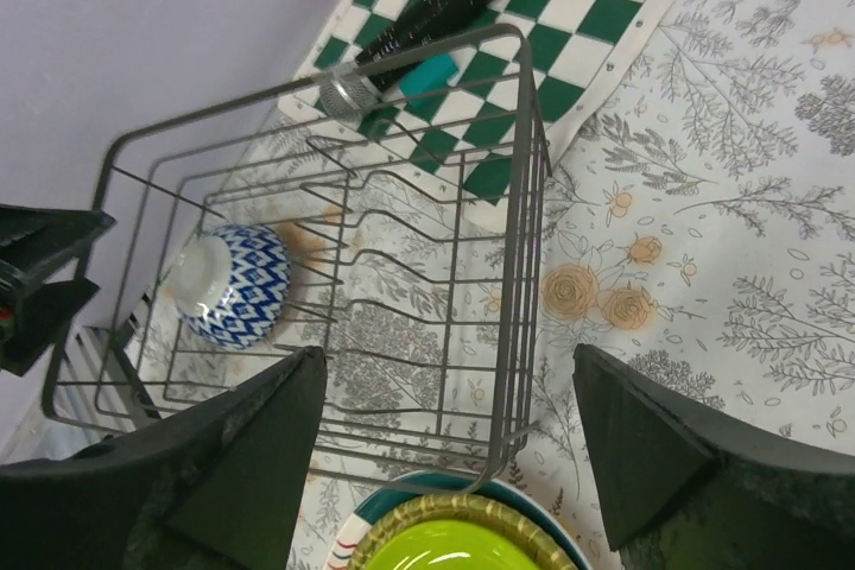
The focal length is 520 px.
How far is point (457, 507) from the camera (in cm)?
30.3
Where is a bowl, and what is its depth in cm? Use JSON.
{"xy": [227, 282], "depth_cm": 40.8}
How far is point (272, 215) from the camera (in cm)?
50.6
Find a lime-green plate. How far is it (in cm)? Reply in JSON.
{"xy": [444, 545], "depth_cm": 29.5}
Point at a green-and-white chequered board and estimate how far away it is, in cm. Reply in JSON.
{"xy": [588, 35], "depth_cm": 38.4}
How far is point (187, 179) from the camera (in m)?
0.595
